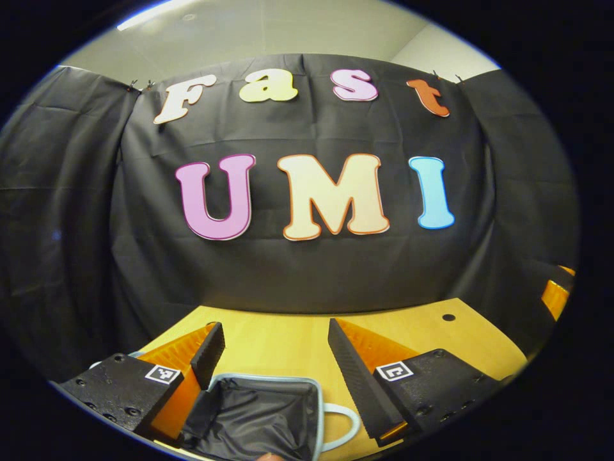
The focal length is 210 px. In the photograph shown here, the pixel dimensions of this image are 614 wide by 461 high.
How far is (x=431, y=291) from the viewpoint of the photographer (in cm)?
65.0

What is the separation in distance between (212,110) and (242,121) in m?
0.164

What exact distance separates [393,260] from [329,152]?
0.455 metres

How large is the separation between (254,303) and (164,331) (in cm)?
53.6

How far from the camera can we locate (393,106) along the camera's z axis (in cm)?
61.9

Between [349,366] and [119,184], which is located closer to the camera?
[349,366]

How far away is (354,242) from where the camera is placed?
637 mm

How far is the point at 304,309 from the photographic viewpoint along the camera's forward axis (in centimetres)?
68.1

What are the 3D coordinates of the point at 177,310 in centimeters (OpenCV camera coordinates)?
(-54.5, 39.9, 68.8)

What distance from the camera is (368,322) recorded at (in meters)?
0.578

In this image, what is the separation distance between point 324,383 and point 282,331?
0.251m

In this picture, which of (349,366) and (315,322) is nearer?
(349,366)

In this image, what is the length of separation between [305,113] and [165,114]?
2.070ft

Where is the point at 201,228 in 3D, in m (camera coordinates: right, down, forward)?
(-0.363, -0.010, 0.637)

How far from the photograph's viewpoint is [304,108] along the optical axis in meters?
0.614

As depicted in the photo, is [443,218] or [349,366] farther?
[443,218]

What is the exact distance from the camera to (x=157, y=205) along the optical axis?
62.6 centimetres

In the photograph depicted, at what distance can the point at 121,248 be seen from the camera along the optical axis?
62.6cm

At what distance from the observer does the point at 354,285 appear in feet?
2.170

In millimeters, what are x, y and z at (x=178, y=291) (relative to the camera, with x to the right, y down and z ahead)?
(-516, 288, 682)

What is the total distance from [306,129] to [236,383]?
2.670 feet
